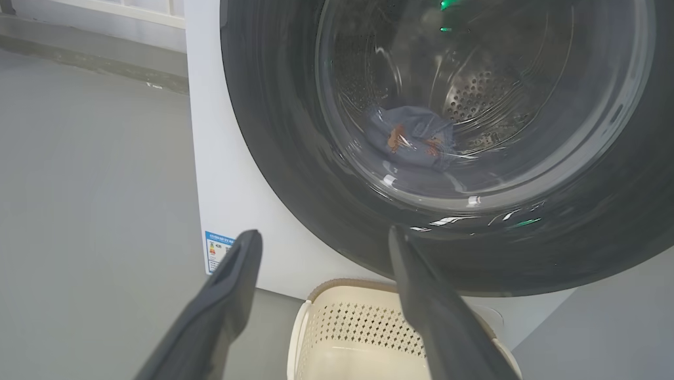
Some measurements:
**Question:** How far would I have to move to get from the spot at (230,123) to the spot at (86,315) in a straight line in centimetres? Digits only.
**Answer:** 35.9

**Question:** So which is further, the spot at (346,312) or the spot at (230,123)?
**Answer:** spot at (346,312)

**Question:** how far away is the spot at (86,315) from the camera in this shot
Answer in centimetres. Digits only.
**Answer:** 45.7

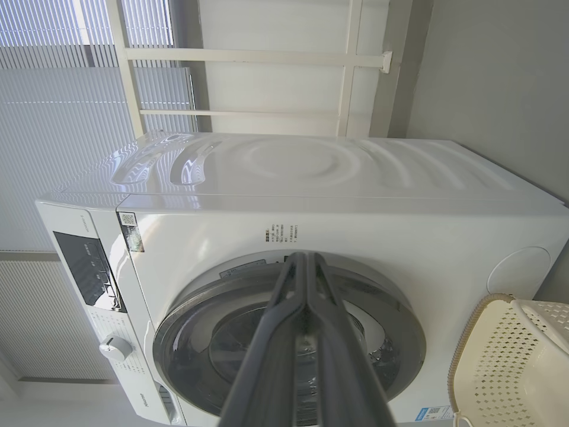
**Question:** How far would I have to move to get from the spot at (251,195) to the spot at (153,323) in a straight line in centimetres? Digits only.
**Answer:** 27.6

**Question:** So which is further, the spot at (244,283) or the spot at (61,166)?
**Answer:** spot at (61,166)

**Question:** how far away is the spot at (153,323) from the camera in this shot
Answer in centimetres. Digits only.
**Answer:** 48.6

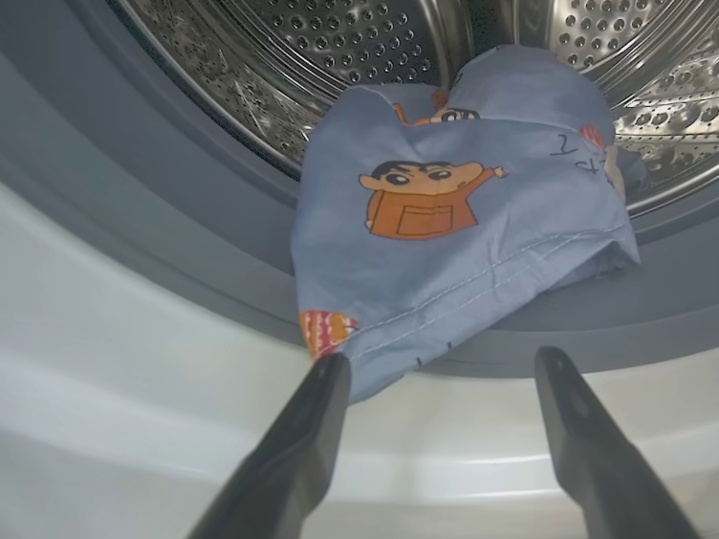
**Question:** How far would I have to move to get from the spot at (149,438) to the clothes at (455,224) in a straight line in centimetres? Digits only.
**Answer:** 14.0

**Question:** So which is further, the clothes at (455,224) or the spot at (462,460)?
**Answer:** spot at (462,460)

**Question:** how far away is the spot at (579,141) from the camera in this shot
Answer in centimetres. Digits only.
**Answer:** 16.7

